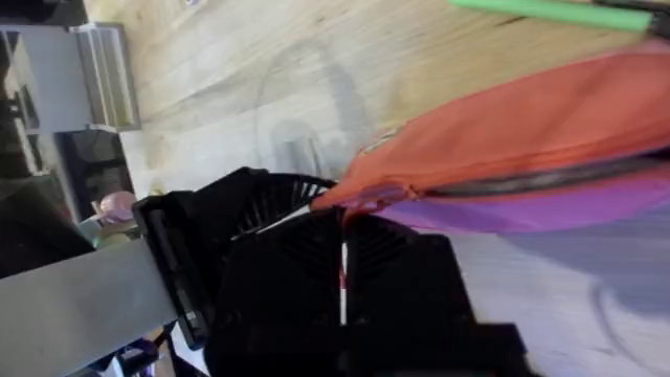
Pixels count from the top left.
Question: Assess if the surface at [112, 127] is at a larger distance from the camera than the surface at [310, 122].
Answer: Yes

Question: Has the surface at [324, 91] got more than 0.2 m of space between it and the camera?
Answer: Yes

Question: How far do you reckon the surface at [112, 127] is from the surface at [396, 112] in m? Leave out the unit.
Answer: 0.591

Question: Taking depth into account, what's the distance between the surface at [104, 264] and the surface at [310, 122] in m? Leave out the unit.
Answer: 0.223

